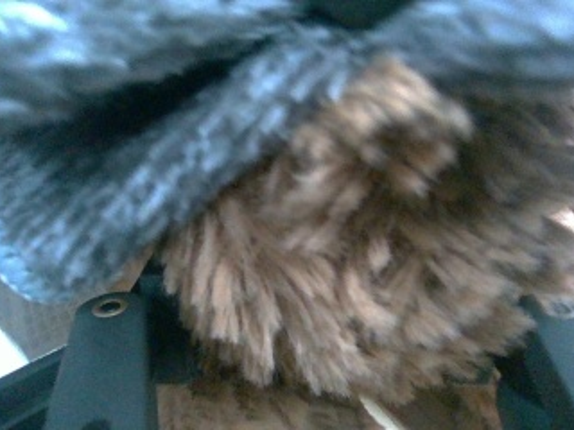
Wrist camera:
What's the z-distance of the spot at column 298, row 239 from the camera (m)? 0.062 m
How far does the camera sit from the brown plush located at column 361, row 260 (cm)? 6.4 cm
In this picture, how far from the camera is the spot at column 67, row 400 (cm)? 5.1 cm
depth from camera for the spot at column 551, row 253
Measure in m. 0.070 m
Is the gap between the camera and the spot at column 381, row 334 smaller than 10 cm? yes
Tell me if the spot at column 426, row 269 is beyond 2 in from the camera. yes
